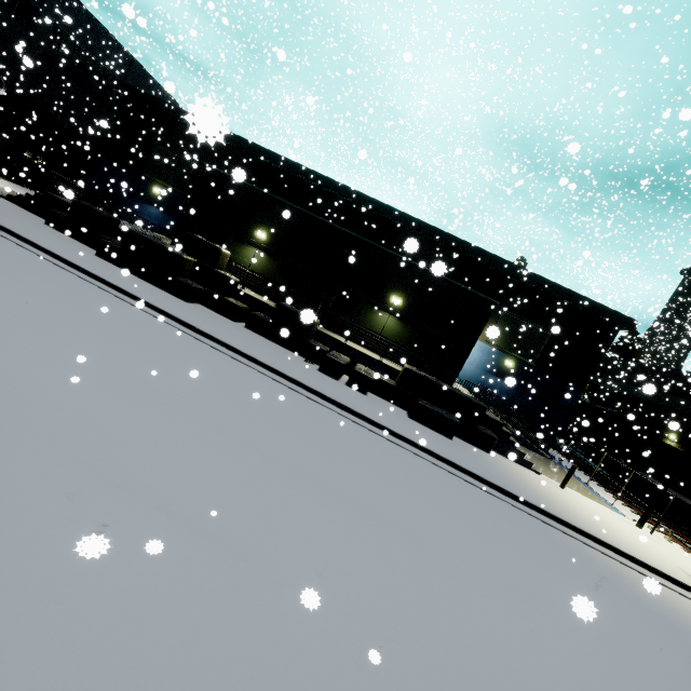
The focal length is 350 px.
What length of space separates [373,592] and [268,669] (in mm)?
1941

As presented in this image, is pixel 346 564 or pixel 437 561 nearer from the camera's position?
pixel 346 564

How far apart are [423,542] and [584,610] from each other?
172 inches

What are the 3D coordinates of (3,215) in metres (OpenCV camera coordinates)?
(-14.68, -5.59, 14.84)

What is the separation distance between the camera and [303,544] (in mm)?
5086

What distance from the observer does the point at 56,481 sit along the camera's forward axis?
13.6 ft

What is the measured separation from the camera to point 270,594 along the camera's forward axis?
408 cm

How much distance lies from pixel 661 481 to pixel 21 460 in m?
31.8

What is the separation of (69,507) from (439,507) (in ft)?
24.1

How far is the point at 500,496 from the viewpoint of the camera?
11.2m

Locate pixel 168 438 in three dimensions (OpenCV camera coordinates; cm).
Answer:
(-305, 161, 596)

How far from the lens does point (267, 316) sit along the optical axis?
16.5 meters

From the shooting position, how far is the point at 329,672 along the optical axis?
11.7 ft

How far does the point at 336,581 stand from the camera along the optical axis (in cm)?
472

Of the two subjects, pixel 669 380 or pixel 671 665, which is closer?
pixel 671 665

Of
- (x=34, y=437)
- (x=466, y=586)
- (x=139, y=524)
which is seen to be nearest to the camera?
(x=139, y=524)

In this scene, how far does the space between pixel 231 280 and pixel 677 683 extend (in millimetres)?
16694

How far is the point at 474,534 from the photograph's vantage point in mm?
7930

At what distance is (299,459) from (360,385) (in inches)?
293

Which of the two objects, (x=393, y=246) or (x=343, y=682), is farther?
(x=393, y=246)

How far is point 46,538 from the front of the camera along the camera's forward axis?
3.50 metres

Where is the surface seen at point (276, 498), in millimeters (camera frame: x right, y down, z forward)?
(-1155, 2574, 5820)

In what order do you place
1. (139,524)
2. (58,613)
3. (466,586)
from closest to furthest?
(58,613)
(139,524)
(466,586)
